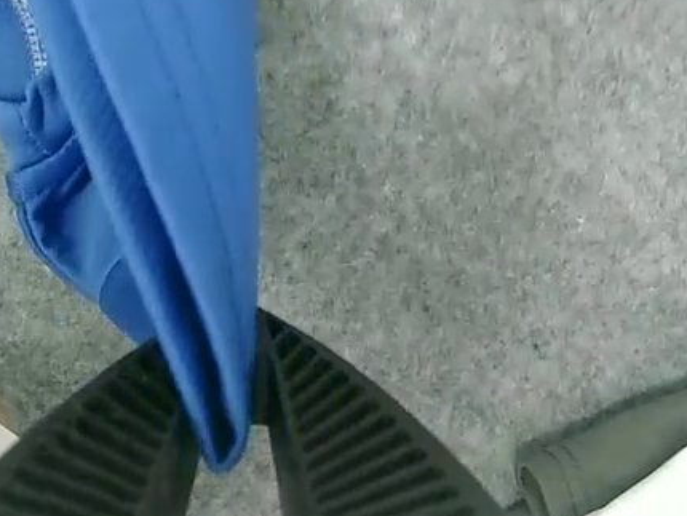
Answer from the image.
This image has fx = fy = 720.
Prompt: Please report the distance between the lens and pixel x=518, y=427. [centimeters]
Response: 31.2 centimeters

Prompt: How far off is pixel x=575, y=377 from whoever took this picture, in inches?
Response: 12.5 inches

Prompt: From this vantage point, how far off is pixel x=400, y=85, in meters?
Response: 0.263 meters

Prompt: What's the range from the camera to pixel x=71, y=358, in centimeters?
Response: 23.4 centimeters

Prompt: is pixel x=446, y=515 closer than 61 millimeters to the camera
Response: no

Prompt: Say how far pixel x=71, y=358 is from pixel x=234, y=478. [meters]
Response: 0.074 meters

